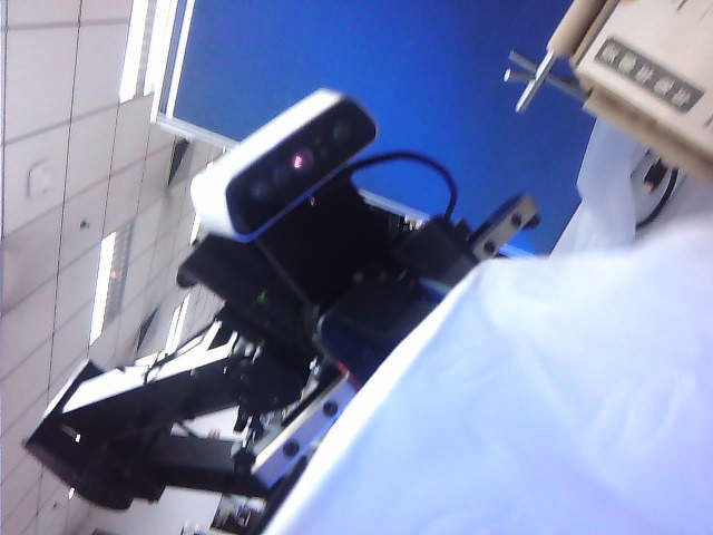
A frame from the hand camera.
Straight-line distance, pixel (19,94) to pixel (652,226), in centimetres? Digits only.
321.8
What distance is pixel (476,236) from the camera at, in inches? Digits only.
9.1
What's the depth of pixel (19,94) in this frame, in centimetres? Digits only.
270.8
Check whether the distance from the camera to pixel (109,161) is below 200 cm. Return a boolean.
False
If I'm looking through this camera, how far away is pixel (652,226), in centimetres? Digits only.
40.3
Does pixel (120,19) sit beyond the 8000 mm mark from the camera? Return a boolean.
False
